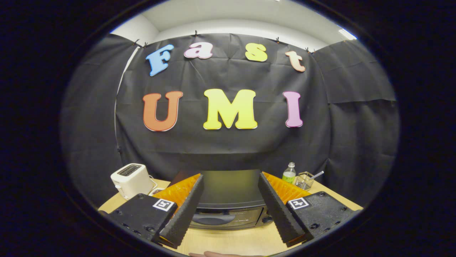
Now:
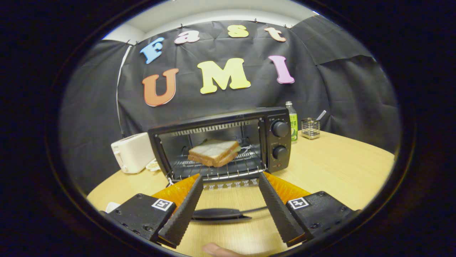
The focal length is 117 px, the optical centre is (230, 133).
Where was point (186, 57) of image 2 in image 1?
[194, 78]
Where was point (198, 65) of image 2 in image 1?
[205, 93]
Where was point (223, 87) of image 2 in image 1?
[228, 126]
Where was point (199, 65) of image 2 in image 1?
[206, 92]
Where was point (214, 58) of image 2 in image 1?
[224, 86]
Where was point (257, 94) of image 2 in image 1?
[261, 137]
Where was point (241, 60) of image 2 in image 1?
[253, 94]
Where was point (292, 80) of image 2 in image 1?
[300, 124]
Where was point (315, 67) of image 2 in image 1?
[327, 106]
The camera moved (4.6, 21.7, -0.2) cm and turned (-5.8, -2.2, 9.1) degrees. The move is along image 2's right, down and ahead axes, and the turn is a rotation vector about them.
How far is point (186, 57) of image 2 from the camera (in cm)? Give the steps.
Match in image 1: (194, 78)
Lens distortion: too large to triangulate
Depth ≈ 66.6 cm
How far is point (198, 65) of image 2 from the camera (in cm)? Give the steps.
Match in image 1: (205, 93)
Lens distortion: too large to triangulate
Depth ≈ 68.9 cm
